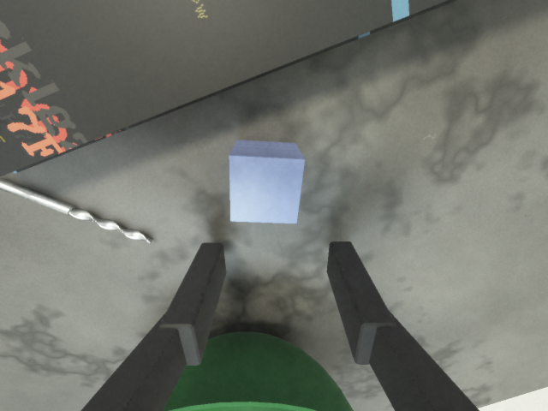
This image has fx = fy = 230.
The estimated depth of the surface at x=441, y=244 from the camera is 0.111 m.
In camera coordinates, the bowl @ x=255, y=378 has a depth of 0.086 m.
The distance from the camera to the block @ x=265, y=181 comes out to 0.070 m.
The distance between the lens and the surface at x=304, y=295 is 0.123 m.
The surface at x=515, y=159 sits 0.093 m from the camera.
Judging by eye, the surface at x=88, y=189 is 0.092 m from the camera.
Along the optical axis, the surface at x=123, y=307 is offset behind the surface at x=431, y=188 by 0.024 m.
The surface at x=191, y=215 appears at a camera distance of 0.099 m.
